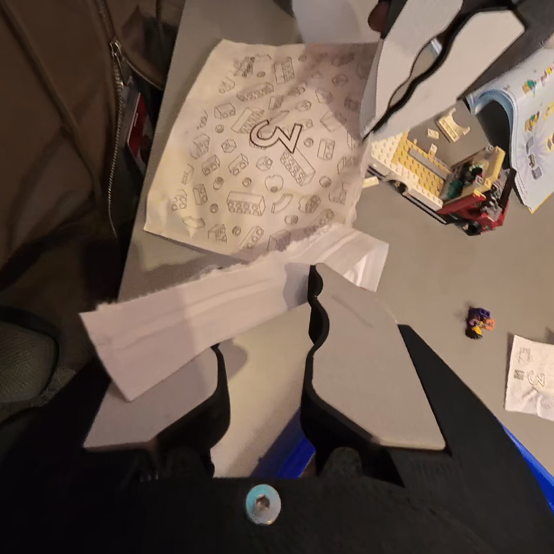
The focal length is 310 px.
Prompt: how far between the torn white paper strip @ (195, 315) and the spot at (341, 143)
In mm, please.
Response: Straight line: 183 millimeters.

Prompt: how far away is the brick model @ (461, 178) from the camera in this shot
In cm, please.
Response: I'd estimate 34.6 centimeters.

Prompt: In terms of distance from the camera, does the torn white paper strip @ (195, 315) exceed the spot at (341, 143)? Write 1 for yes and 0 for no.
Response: 0

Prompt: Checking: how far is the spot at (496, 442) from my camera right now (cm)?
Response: Maybe 6.2 centimeters.

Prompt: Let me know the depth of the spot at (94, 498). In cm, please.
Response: It's 5.1 centimeters away.

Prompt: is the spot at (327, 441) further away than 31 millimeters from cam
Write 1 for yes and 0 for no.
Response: 1

